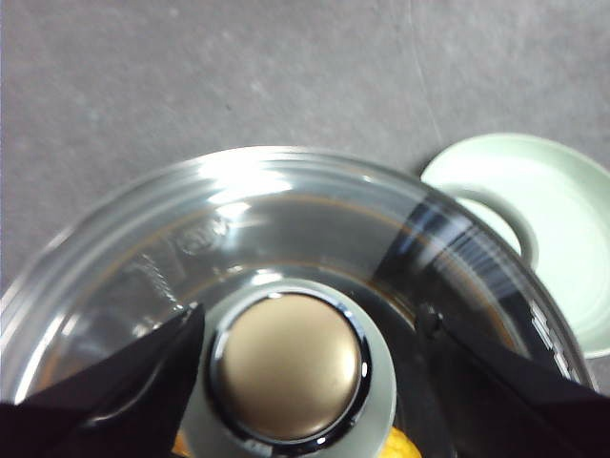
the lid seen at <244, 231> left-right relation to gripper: left
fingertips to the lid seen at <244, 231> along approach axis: 10.0 cm
